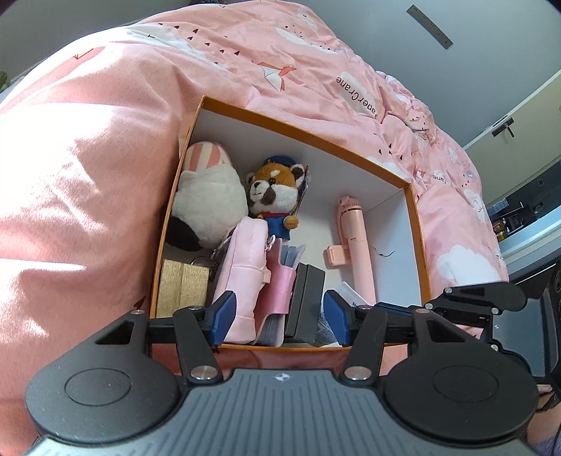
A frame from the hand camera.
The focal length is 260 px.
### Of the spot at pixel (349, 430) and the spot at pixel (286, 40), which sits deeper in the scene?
The spot at pixel (286, 40) sits farther back.

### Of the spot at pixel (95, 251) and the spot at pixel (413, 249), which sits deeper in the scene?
The spot at pixel (413, 249) sits farther back.

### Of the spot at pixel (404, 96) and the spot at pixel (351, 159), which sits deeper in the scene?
The spot at pixel (404, 96) sits farther back.

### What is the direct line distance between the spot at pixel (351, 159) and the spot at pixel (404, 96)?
Around 992mm.

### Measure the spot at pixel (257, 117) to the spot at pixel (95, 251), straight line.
Just about 195mm.

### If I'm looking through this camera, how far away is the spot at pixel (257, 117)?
That's 248mm.

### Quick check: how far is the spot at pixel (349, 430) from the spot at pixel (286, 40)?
Around 819mm.

